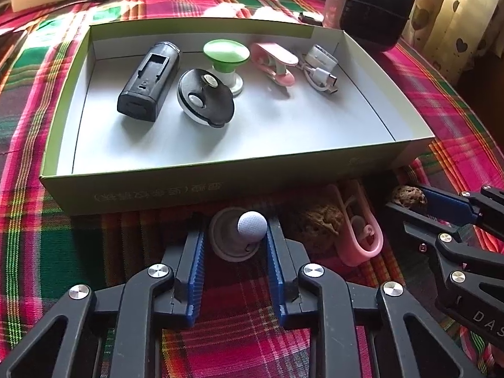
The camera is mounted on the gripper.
If the wrist camera were rolled a full turn about its viewing axis before the shot, which side of the green-topped knob would the black charger cradle appear on, left or right? Answer in JSON.
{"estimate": "left"}
Which side should I shove the open box @ (157,191) from, left or right, so it slides out of the frame across the closer side edge? Answer in JSON.
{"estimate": "right"}
If the image were flipped vertically, which would be further left, the black charger cradle or the pink clamp? Answer in JSON.
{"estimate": "the black charger cradle"}
